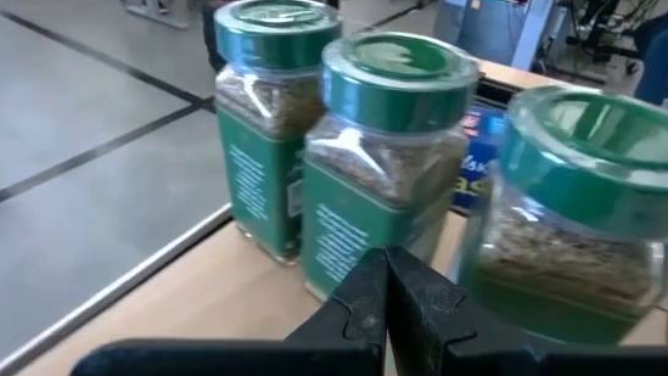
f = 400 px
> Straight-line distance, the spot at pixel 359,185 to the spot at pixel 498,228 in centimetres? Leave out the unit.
4.3
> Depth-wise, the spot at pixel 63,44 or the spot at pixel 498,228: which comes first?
spot at pixel 498,228
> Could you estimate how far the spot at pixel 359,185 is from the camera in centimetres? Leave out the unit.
12.0
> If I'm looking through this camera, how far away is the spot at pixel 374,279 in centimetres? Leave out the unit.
8.1
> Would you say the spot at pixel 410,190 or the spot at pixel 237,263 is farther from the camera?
spot at pixel 237,263
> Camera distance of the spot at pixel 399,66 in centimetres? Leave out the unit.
10.9
